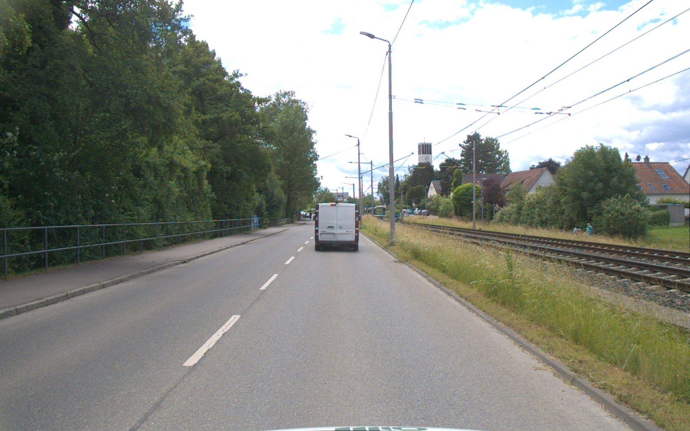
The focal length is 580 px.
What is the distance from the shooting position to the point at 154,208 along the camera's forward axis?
85.3 feet

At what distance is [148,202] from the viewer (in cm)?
2502

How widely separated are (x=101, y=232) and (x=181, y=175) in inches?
380

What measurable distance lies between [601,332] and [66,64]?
14404 mm

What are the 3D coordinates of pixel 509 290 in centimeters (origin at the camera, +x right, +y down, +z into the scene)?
(266, 125, 972)

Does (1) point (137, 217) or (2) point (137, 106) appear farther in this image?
(1) point (137, 217)

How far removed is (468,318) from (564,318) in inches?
71.0

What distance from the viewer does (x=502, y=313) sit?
28.3ft

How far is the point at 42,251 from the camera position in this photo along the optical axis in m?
16.3

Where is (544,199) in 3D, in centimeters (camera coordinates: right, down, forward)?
(1912, -114, 5721)

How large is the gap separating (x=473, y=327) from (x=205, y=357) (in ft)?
12.1

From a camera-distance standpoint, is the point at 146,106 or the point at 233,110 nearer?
the point at 146,106

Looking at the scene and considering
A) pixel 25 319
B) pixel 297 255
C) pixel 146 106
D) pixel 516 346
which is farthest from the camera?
pixel 297 255

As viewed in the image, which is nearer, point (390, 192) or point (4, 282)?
point (4, 282)

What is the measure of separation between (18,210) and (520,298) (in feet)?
44.6

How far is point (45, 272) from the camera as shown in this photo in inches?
608

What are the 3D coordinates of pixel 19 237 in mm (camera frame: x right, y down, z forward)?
(-8298, 616, 14541)

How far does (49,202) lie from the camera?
1648 cm

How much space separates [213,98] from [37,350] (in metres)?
43.1

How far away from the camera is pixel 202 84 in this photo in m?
44.2

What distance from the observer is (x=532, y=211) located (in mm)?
61403

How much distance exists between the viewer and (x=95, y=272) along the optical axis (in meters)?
15.7

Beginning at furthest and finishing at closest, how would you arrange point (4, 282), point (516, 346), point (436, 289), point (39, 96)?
1. point (39, 96)
2. point (4, 282)
3. point (436, 289)
4. point (516, 346)
